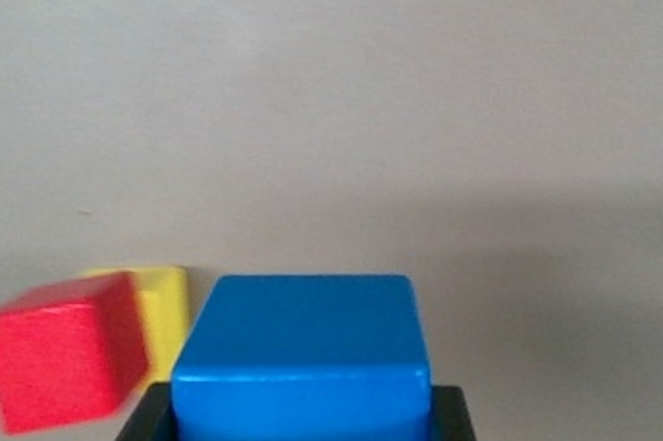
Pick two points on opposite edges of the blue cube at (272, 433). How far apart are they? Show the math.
True span ≈ 4.7 cm
Opposite edges: (178, 433), (430, 433)
Span in the image = 430 − 178 = 252 px
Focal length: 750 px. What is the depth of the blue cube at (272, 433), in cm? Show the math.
Distance from the camera = focal length × true span / span in the image = 750 × 4.7 / 252 = 14.0 cm
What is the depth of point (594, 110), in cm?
36.9
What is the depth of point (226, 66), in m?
0.373
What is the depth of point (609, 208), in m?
0.373
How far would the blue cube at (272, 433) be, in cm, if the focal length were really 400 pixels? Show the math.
Distance from the camera = focal length × true span / span in the image = 400 × 4.7 / 252 = 7.5 cm
